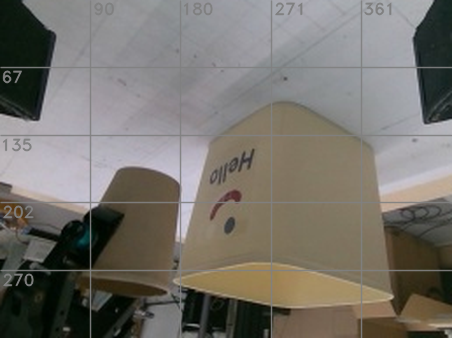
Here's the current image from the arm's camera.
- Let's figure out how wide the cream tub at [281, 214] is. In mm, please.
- It measures about 179 millimetres.
